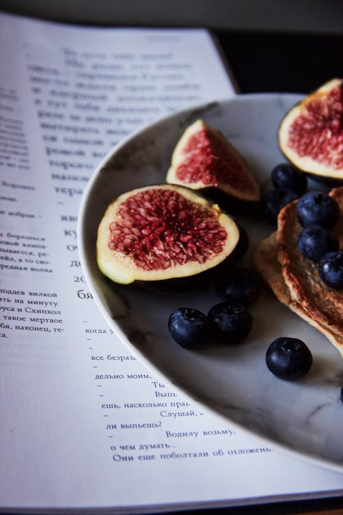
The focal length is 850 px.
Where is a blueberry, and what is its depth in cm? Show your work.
Position in the image: (288, 358)
Opposite edges: (267, 351), (311, 365)
Size in the image = sqrt((311 - 267)^2 + (365 - 351)^2) = 46 px
Real size: about 1.5 cm
Depth = focal length * real size / size in the image = 850 * 1.5 / 46 = 27.7 cm
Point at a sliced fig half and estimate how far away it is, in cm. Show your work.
Position in the image: (162, 236)
Opposite edges: (97, 242), (238, 229)
Size in the image = sqrt((238 - 97)^2 + (242 - 229)^2) = 142 px
Real size: about 4.8 cm
Depth = focal length * real size / size in the image = 850 * 4.8 / 142 = 28.7 cm
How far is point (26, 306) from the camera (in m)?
0.287
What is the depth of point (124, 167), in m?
0.319
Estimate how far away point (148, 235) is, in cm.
28.9
